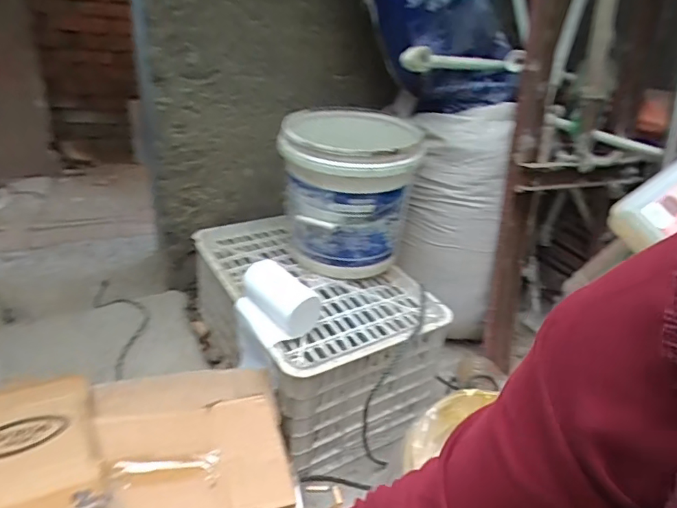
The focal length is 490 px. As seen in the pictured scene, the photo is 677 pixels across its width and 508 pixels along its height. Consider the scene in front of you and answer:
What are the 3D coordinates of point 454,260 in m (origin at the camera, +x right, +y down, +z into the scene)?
(0.254, 0.014, 1.073)

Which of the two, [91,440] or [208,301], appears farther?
[208,301]

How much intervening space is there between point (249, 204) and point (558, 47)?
33.17 inches

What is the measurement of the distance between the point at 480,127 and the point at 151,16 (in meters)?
0.714

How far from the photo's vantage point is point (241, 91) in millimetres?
1083

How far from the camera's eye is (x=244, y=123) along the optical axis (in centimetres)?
112.5

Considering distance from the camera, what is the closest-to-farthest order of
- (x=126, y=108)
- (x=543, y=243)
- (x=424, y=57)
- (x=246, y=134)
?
(x=424, y=57), (x=246, y=134), (x=543, y=243), (x=126, y=108)

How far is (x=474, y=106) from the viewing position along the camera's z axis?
1.043m

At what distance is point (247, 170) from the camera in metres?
1.150

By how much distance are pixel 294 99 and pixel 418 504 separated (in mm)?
1029

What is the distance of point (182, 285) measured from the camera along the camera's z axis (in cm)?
120.7

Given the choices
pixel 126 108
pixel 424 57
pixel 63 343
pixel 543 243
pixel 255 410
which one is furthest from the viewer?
pixel 126 108

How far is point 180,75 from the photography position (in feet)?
3.390

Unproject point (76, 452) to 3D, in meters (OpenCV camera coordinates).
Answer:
(-0.295, 0.223, 0.554)

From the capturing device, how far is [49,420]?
0.602m

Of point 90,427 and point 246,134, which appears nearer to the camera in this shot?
point 90,427

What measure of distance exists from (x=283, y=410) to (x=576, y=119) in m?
0.874

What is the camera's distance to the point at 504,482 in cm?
20.7

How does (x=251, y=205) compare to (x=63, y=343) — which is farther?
(x=251, y=205)

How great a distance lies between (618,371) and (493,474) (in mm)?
74

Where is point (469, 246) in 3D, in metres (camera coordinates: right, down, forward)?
(0.285, -0.017, 1.071)

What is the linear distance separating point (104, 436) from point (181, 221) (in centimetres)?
62.0

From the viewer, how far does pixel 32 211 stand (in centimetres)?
177.0
